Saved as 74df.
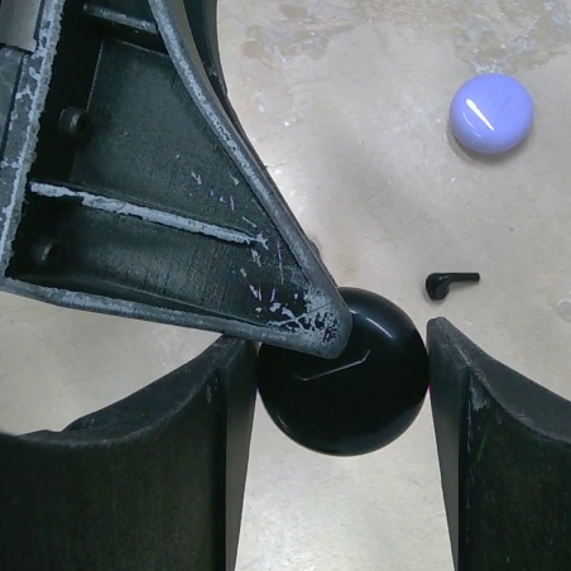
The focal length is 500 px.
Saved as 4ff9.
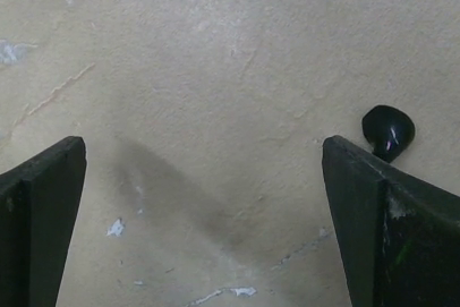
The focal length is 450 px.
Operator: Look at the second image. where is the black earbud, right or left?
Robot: right
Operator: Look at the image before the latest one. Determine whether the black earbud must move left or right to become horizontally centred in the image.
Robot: left
